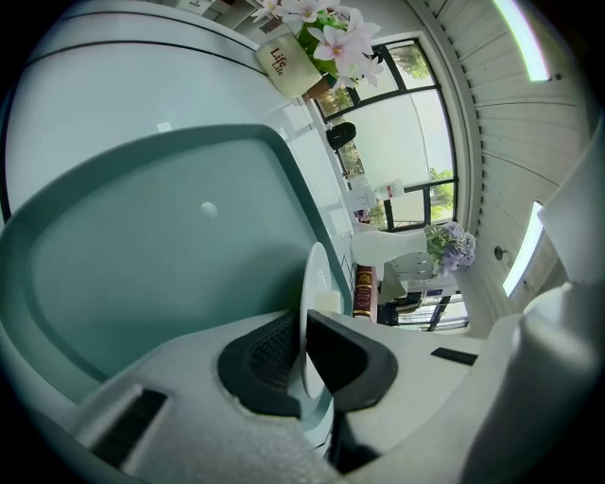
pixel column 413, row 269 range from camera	2.50 m
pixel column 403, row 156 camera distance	2.06 m
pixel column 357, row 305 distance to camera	0.34 m
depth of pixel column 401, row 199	2.55 m
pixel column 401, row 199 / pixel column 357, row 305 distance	3.08 m
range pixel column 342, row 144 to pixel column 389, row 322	3.28 m
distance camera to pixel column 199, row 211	0.08 m
